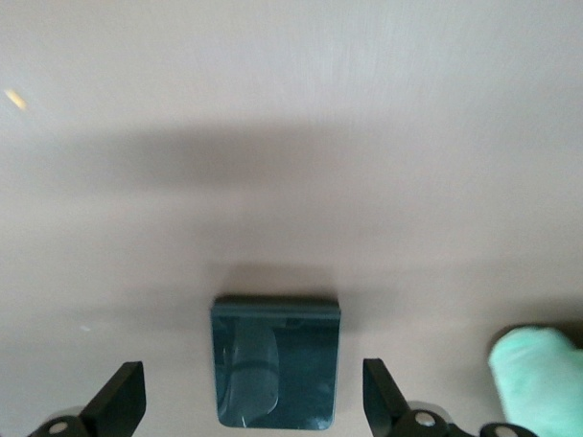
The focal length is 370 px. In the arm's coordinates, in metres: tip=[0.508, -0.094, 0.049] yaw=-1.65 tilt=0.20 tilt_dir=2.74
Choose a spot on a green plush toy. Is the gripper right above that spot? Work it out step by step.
Green plush toy: at (535, 363)
Spot straight below the gripper: (262, 318)
Offset right in the image ≈ 0.139 m
Offset up in the image ≈ -0.014 m
Image right, in the arm's axes = (cos(yaw), sin(yaw)) = (cos(-1.65), sin(-1.65)) = (-0.079, -0.997)
Image up, in the arm's axes = (-sin(yaw), cos(yaw)) = (0.997, -0.079)
Move = offset right × image right + offset up × image up = 0.139 × (-0.079, -0.997) + (-0.014) × (0.997, -0.079) = (-0.025, -0.137) m
New position = tip + move = (0.508, -0.094) + (-0.025, -0.137) = (0.483, -0.231) m
Length of the move = √((-0.025)² + (-0.137)²) = 0.139 m
Lined up (within 0.02 m)? 0.139 ≥ 0.02, so no
